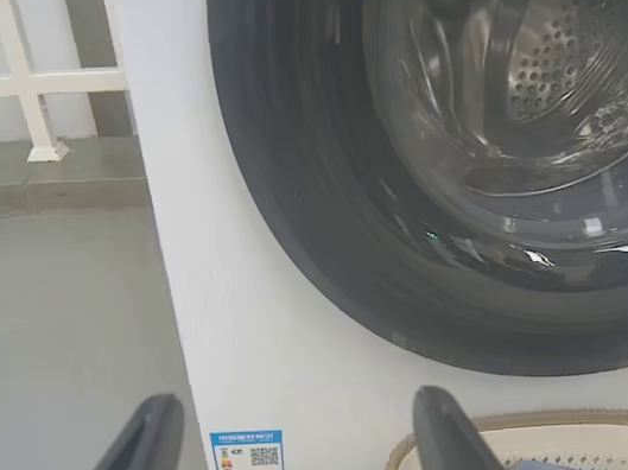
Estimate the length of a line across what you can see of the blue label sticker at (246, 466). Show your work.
Real size ~ 6.3 cm
Opposite edges: (215, 468), (282, 465)
Apparent size = sqrt((282 - 215)**2 + (468 - 465)**2) = 67 px
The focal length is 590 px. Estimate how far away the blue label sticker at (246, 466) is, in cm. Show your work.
Depth = focal length * real size / apparent size = 590 * 6.3 / 67 = 55.5 cm
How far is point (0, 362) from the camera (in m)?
0.770
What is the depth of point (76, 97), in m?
1.060
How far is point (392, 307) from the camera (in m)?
0.407
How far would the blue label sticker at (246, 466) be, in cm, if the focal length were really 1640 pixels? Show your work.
Depth = focal length * real size / apparent size = 1640 * 6.3 / 67 = 154.2 cm
